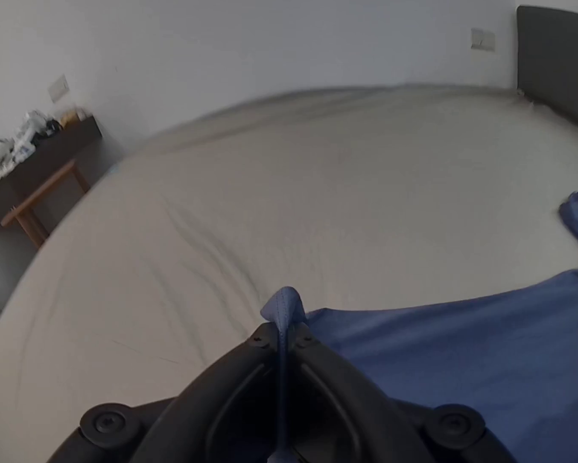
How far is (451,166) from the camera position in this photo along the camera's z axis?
0.37 metres

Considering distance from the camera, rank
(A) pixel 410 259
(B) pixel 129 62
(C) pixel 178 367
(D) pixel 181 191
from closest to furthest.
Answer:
(C) pixel 178 367 → (A) pixel 410 259 → (D) pixel 181 191 → (B) pixel 129 62

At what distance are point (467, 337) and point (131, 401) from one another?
33.8 centimetres

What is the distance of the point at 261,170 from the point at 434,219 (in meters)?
0.33

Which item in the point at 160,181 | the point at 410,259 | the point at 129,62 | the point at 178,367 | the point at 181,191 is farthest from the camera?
the point at 129,62

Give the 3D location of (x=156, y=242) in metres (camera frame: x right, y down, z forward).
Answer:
(-0.224, 0.020, 0.371)

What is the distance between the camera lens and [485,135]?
445 millimetres

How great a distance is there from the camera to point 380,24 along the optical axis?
0.70m

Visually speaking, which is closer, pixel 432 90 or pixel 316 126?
pixel 316 126

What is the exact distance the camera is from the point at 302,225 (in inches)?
13.20

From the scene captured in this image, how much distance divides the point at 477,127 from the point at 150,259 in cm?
80.6

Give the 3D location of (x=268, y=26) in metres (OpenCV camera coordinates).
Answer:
(-0.077, -0.806, 0.728)

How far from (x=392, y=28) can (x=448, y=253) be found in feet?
3.31

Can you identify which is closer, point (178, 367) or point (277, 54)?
point (178, 367)

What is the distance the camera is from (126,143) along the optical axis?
103.2cm

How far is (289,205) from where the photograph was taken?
37.3cm

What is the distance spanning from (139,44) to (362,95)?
98.4 cm

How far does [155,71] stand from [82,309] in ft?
3.36

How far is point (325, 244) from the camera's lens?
11.89 inches

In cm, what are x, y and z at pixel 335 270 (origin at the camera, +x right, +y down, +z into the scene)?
(5.3, 4.4, 27.1)

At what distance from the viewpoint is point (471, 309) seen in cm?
18.5

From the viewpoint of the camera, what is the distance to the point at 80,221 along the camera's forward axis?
512mm

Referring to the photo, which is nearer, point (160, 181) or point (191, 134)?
point (160, 181)
